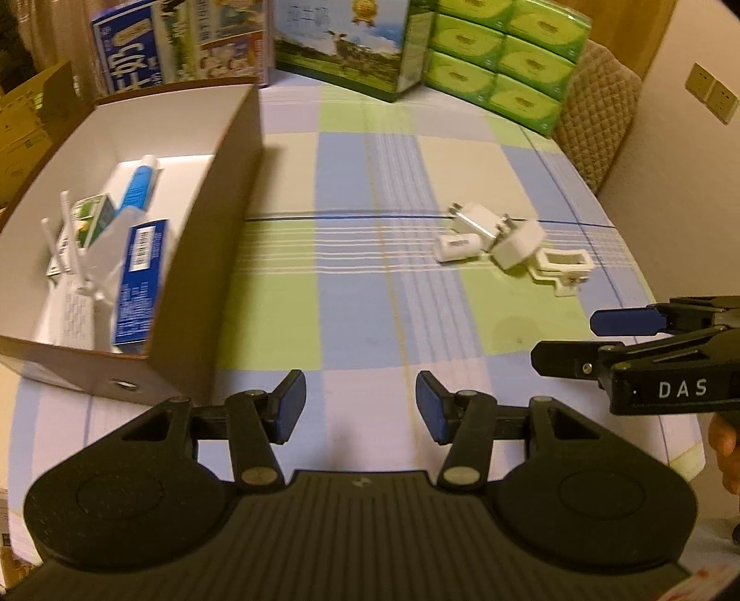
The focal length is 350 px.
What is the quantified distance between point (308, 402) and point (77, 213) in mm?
353

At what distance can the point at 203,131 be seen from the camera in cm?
38.1

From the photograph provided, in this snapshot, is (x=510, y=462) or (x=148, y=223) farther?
(x=148, y=223)

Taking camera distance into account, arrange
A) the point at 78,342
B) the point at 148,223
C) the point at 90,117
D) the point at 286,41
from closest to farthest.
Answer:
the point at 78,342
the point at 148,223
the point at 90,117
the point at 286,41

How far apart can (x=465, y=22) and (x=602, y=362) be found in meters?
0.600

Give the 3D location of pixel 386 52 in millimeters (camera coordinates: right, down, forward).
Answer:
(40, -385, 454)

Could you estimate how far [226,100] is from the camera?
0.348 m

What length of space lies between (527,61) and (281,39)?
45.3cm

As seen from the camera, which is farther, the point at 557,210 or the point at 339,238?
the point at 557,210

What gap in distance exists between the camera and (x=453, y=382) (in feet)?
0.925

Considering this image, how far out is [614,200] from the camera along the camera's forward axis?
84.1cm

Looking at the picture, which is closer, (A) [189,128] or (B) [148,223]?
(B) [148,223]

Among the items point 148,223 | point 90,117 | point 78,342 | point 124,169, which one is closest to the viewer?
point 78,342

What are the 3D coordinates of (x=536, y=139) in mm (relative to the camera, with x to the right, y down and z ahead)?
(320, -281, 528)

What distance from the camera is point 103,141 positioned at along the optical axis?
1.139 feet

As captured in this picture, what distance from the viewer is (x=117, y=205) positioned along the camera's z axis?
35.6cm

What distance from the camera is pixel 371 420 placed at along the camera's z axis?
0.849 ft

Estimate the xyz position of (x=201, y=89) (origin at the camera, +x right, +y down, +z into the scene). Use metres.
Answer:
(-0.192, -0.245, 0.330)

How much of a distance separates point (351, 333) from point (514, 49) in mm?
544

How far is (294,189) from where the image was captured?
39.2 centimetres

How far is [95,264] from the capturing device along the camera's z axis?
0.843 feet

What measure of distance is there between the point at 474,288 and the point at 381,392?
0.148 metres

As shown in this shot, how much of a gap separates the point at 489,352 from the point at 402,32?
1.539 ft
